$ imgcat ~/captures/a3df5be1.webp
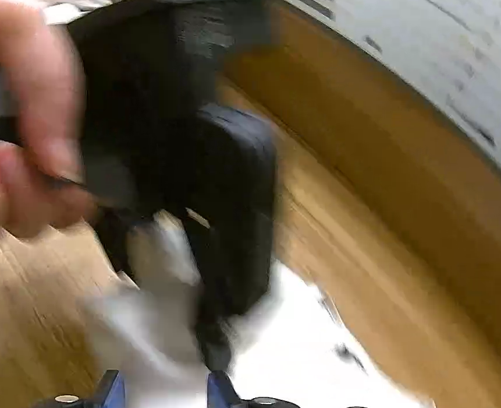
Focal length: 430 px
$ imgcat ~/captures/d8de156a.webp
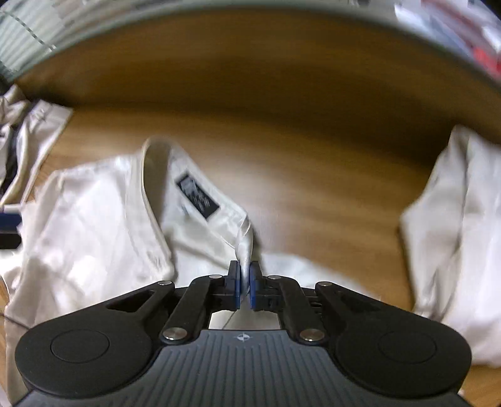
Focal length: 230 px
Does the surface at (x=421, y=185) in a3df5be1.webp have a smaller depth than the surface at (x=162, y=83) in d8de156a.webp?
no
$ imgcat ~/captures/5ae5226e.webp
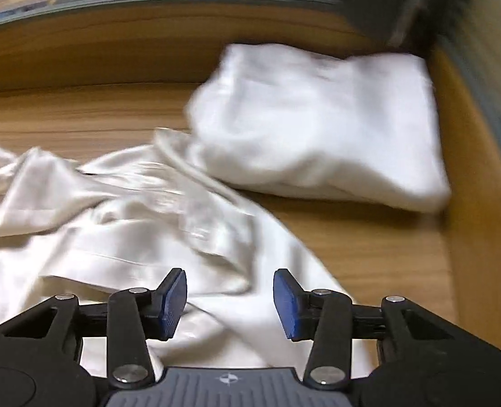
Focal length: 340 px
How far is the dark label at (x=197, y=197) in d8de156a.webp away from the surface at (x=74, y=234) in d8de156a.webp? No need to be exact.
16 centimetres
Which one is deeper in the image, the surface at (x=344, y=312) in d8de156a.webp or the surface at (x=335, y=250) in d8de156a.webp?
the surface at (x=335, y=250) in d8de156a.webp
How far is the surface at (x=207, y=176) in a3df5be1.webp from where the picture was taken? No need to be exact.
14 centimetres
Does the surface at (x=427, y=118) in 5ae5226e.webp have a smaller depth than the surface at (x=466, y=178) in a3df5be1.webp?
yes
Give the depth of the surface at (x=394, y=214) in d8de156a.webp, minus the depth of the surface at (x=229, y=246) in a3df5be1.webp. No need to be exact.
4 centimetres
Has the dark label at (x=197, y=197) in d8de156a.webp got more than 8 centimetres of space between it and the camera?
yes
